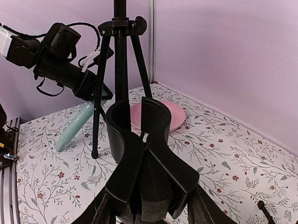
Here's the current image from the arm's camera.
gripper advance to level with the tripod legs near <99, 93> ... 208 millimetres
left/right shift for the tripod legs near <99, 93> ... left: 94 millimetres
